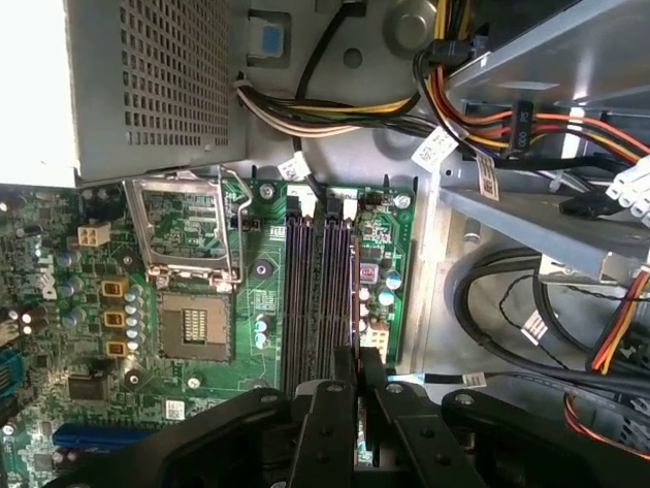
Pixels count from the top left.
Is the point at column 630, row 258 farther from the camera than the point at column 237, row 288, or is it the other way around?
Checking the point at column 630, row 258 against the point at column 237, row 288, the farther from the camera turns out to be the point at column 237, row 288.
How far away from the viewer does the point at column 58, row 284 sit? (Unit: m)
In this image, the depth of the point at column 58, row 284 is roughly 0.229 meters.
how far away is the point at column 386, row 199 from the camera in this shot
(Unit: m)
The point at column 386, row 199 lies at roughly 0.216 meters from the camera.
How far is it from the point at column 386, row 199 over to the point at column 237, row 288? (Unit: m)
The direct distance between the point at column 386, row 199 and the point at column 237, row 288 works out to 0.095 meters.
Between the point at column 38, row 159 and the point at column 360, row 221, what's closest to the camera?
Between the point at column 360, row 221 and the point at column 38, row 159, the nearer to the camera turns out to be the point at column 38, row 159.
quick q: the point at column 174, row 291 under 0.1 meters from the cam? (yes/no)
No
